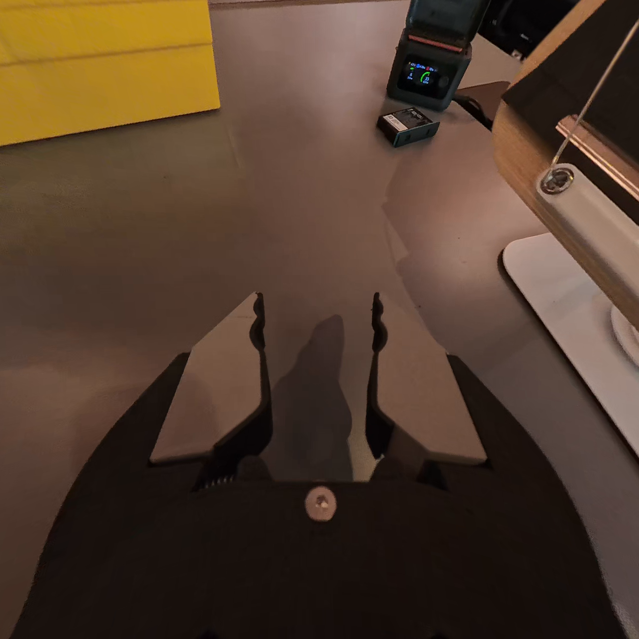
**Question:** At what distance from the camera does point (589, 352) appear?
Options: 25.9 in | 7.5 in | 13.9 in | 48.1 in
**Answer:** 7.5 in

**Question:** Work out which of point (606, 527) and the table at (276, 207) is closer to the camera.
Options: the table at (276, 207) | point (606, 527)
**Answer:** point (606, 527)

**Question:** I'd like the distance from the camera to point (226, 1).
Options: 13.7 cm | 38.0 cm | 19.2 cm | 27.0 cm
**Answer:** 38.0 cm

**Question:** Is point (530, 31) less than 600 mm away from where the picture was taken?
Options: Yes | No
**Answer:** No

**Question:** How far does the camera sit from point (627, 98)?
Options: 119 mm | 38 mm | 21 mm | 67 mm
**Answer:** 119 mm

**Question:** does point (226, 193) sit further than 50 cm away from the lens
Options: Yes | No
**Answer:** No

